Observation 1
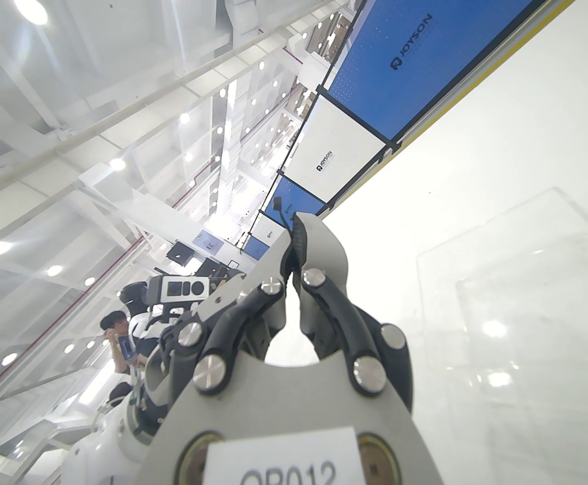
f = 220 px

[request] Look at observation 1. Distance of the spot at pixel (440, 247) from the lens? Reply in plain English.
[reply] Maybe 0.23 m.
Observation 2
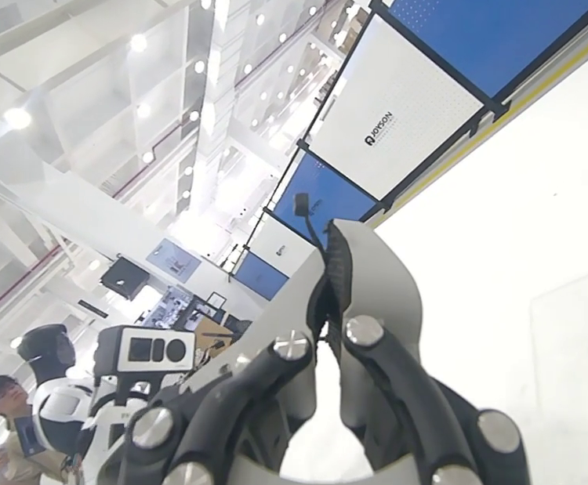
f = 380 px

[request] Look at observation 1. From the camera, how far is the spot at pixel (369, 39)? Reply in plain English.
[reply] About 1.65 m.
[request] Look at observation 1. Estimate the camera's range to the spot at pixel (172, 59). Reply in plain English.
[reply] It's 4.97 m away.
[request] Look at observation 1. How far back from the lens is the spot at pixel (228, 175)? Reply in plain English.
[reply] 7.49 m or so.
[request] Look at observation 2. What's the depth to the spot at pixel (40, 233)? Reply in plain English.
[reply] It's roughly 6.59 m from the lens.
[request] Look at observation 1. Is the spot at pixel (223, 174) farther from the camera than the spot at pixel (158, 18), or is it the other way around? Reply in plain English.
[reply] The spot at pixel (223, 174), I'd say.
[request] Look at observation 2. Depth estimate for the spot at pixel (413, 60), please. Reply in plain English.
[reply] 2.10 m, roughly.
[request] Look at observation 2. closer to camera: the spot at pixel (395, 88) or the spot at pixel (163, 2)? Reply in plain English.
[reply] The nearer one is the spot at pixel (395, 88).
